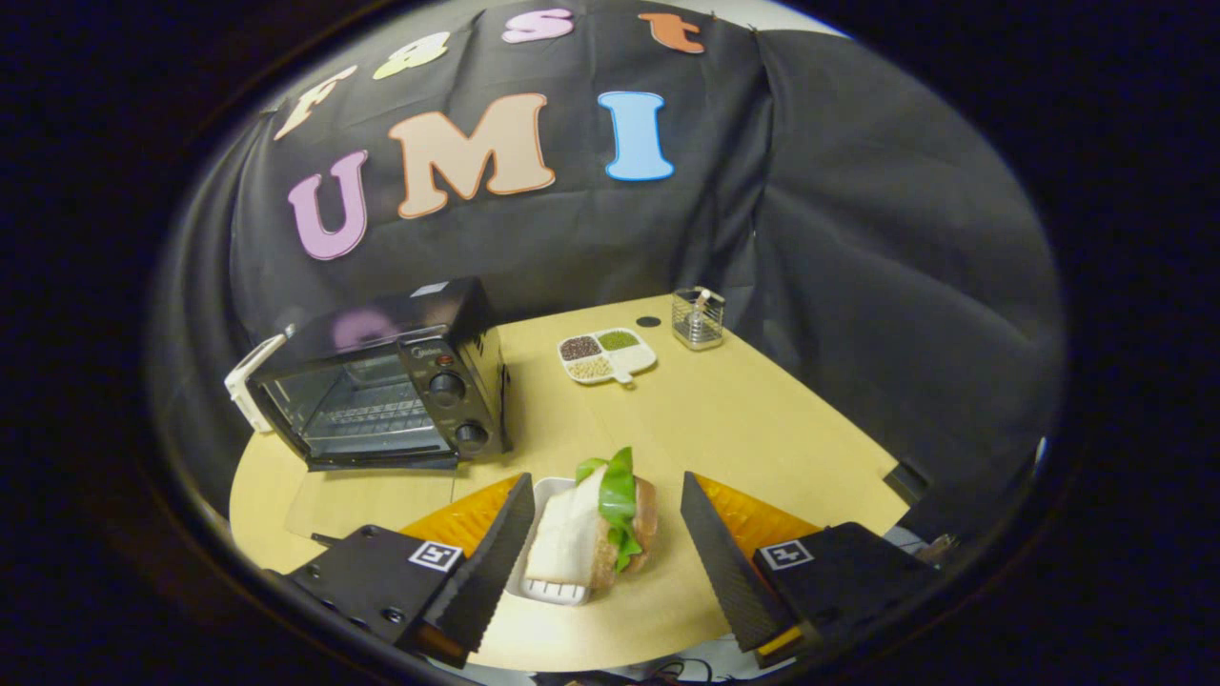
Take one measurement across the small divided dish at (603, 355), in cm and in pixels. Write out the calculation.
Actual size ≈ 15.3 cm
Edges: (563, 366), (651, 349)
Apparent size = √((651 - 563)² + (366 - 349)²) = 90 px
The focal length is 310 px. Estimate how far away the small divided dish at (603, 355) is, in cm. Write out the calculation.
Depth = focal length · actual size / apparent size = 310 · 15.3 / 90 = 52.7 cm
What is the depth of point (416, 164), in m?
0.442
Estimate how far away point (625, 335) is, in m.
0.586
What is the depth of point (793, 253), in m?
0.724
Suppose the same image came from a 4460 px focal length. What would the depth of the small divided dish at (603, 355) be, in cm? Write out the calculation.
Depth = focal length · actual size / apparent size = 4460 · 15.3 / 90 = 758.2 cm
